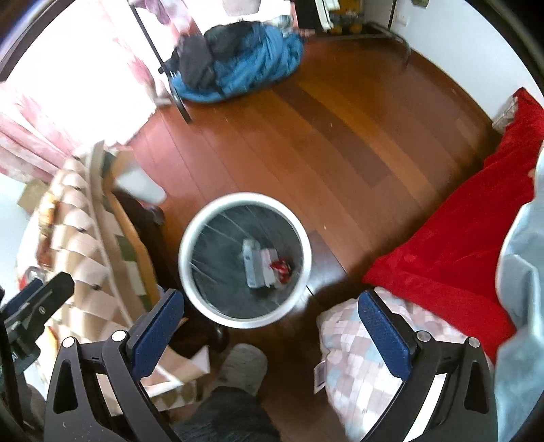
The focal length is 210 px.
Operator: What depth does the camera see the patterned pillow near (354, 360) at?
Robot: Roughly 20.8 cm.
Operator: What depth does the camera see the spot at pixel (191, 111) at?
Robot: Roughly 83.0 cm.
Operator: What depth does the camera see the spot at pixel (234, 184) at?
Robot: Roughly 70.5 cm.
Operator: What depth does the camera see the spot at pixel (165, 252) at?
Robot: Roughly 68.4 cm.
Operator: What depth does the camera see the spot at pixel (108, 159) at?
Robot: Roughly 43.3 cm.
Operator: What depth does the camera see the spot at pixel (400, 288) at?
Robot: Roughly 29.2 cm.
